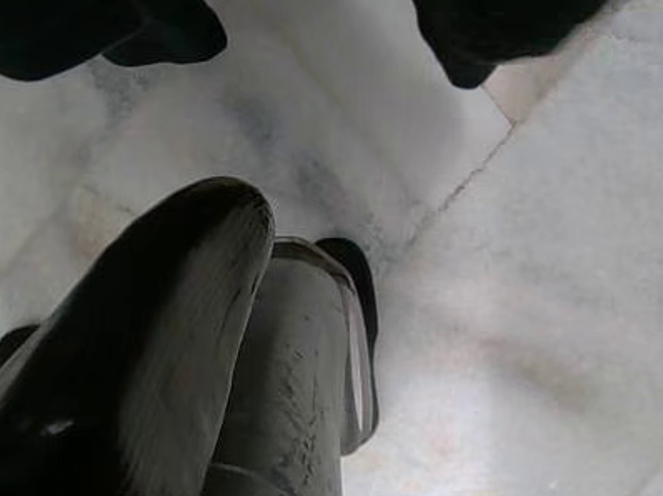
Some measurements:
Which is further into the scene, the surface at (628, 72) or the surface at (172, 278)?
The surface at (628, 72).
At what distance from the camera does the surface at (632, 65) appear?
Approximately 60.6 centimeters.
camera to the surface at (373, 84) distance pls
Approximately 62.6 centimeters.
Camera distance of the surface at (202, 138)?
Approximately 64.1 centimeters.
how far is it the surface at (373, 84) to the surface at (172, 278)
Approximately 57.7 centimeters.
